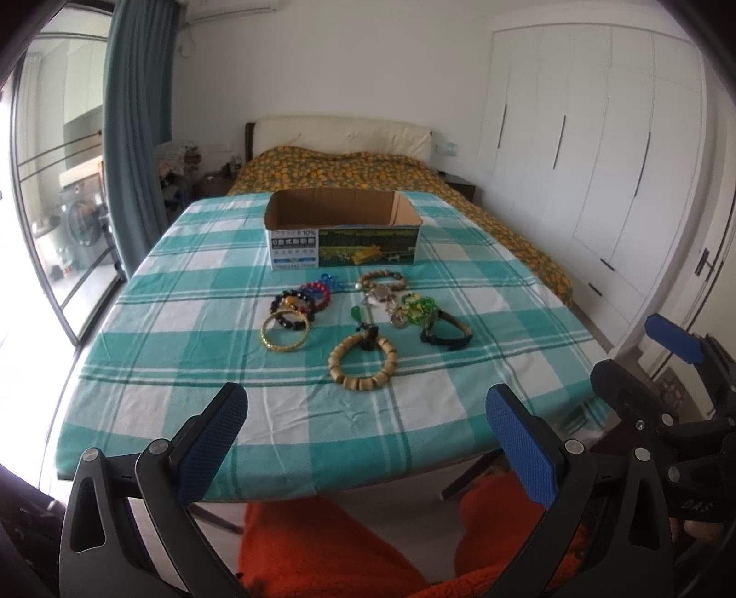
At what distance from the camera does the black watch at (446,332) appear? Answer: 41 cm.
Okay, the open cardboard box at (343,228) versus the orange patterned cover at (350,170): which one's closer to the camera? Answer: The open cardboard box.
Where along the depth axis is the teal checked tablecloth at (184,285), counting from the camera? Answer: 44 cm.
